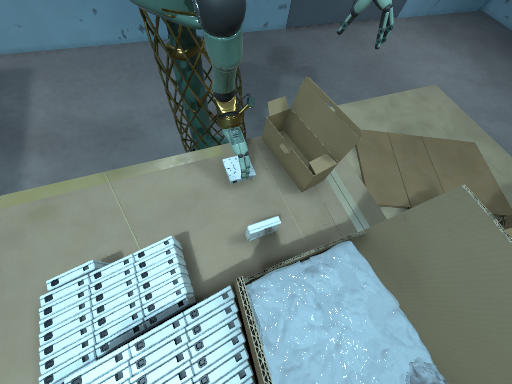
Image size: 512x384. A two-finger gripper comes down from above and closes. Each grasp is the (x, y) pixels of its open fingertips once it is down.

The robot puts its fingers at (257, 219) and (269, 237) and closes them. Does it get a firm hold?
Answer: Yes

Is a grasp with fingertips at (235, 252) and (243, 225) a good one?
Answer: No

